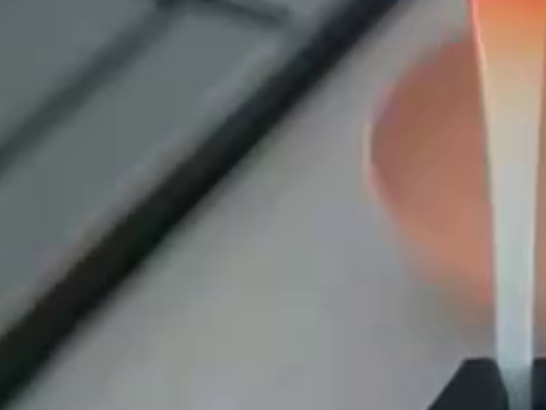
spatial distance the surface at (3, 104) to the surface at (227, 3) = 0.58 metres
the surface at (21, 262) distance from viewpoint = 1.69 metres
extra depth of the surface at (144, 106) over the surface at (345, 403) = 1.63 metres
deeper object, the surface at (64, 393) vs the surface at (227, 3) = the surface at (227, 3)
the surface at (91, 338)/the surface at (3, 104) farther from lens = the surface at (3, 104)
estimated 3D distance, the surface at (345, 403) to the surface at (91, 338) = 0.12 metres
